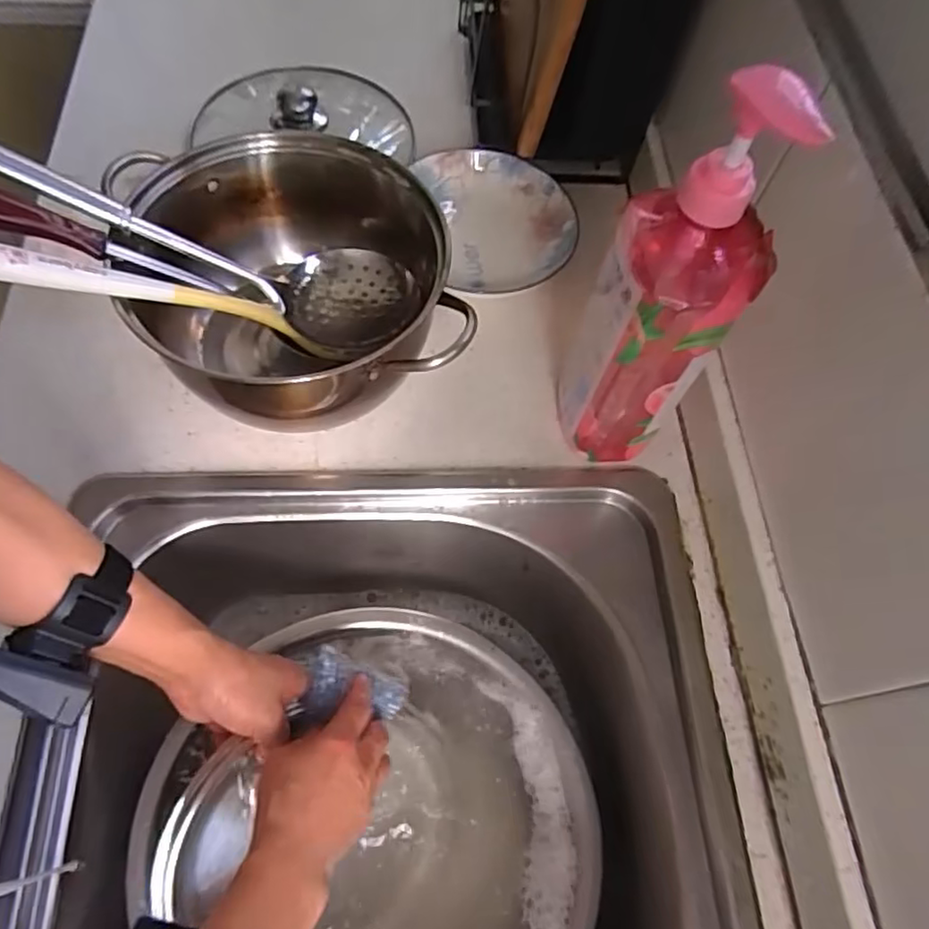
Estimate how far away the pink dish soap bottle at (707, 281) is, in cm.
38.6
